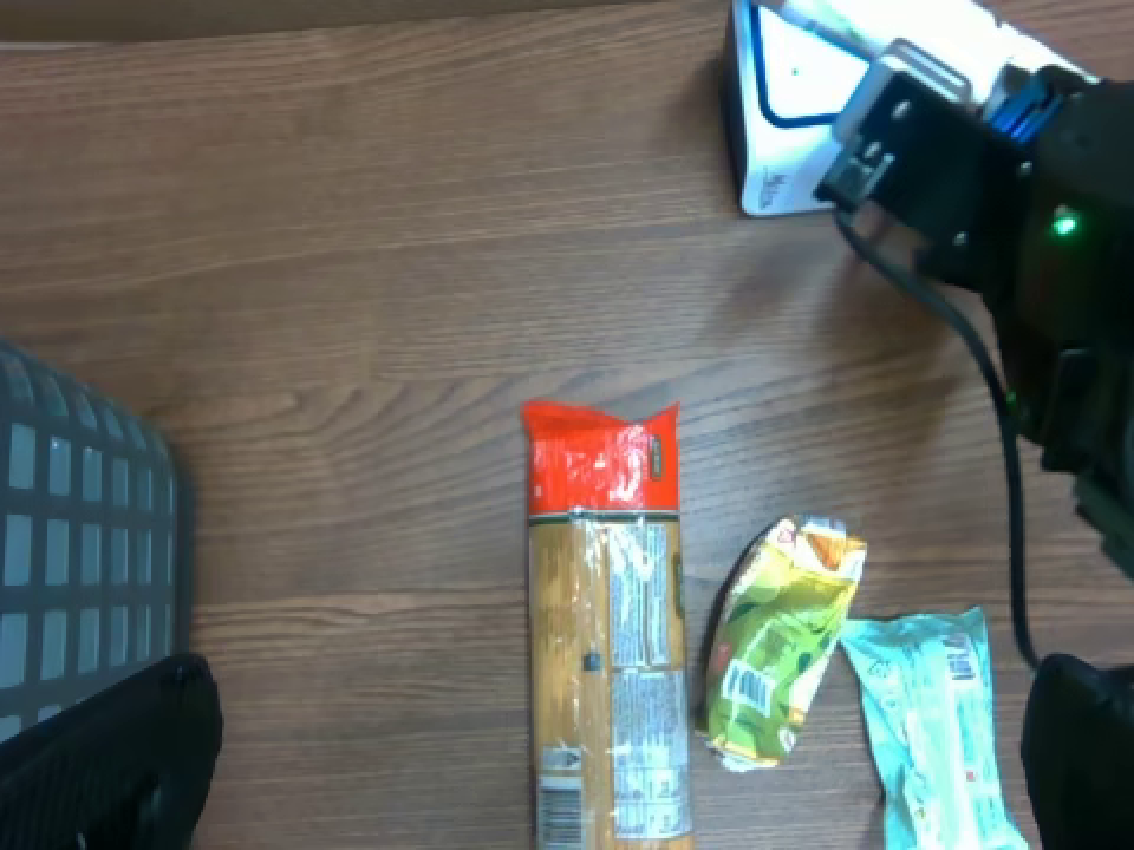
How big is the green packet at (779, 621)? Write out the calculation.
Physical size ≈ 13.5 cm
Edge pixels: (724, 764), (819, 518)
Size in the image = √((819 - 724)² + (764 - 518)²) = 264 px
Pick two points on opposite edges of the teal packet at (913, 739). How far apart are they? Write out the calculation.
Physical size ≈ 6.4 cm
Edge pixels: (870, 747), (991, 725)
Size in the image = √((991 - 870)² + (747 - 725)²) = 123 px
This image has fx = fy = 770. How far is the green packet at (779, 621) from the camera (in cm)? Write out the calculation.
Depth = focal length · physical size / size in the image = 770 · 13.5 / 264 = 39.4 cm
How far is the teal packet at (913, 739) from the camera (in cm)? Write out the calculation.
Depth = focal length · physical size / size in the image = 770 · 6.4 / 123 = 40.1 cm
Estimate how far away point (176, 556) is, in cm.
42.3
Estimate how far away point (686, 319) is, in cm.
47.4
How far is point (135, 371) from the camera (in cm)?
47.3
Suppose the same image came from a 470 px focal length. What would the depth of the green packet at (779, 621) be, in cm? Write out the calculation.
Depth = focal length · physical size / size in the image = 470 · 13.5 / 264 = 24.0 cm
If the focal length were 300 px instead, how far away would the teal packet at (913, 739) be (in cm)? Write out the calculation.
Depth = focal length · physical size / size in the image = 300 · 6.4 / 123 = 15.6 cm
